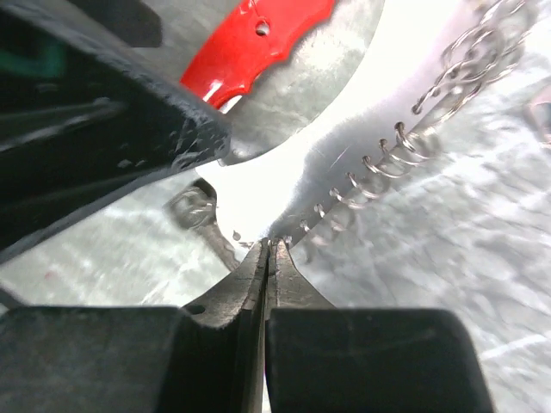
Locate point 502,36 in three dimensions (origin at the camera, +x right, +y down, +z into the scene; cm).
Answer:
(9.4, -7.2, 14.3)

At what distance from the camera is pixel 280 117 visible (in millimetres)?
164

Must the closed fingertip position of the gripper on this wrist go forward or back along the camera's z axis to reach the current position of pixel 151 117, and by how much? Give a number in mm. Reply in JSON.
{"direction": "back", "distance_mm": 69}

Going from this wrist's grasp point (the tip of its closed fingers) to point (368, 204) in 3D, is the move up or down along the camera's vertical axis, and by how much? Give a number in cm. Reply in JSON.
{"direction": "up", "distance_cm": 1.9}

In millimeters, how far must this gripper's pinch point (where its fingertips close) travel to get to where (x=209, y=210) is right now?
48

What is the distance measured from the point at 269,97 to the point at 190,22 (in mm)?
50

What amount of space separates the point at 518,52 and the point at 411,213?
0.083 meters

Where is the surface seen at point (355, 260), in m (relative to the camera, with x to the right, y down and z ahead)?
(0.039, 0.029, 0.179)

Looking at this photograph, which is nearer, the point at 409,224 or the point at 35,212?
the point at 35,212

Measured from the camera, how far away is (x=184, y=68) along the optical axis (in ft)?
0.535

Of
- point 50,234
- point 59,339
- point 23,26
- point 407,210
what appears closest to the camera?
point 59,339

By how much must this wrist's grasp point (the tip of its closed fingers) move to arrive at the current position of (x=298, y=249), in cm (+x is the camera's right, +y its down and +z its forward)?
(1.4, 0.6, 3.2)

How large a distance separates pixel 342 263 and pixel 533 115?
112mm

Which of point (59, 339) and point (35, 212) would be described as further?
point (35, 212)

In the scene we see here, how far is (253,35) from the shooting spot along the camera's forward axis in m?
0.146

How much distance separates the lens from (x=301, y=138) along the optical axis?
0.541 feet

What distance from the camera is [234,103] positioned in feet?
0.533

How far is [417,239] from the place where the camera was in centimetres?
17.2

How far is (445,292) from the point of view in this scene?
178mm

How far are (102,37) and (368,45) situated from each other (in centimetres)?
12.1

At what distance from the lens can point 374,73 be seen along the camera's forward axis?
153 mm

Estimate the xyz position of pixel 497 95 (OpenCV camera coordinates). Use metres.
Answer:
(0.096, -0.049, 0.150)

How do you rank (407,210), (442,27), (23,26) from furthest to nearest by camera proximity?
(407,210) → (442,27) → (23,26)

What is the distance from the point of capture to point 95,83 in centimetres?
6.7

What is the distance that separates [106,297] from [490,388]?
0.761ft

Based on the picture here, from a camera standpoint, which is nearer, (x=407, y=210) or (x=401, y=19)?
(x=401, y=19)

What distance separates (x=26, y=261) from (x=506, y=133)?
0.898 feet
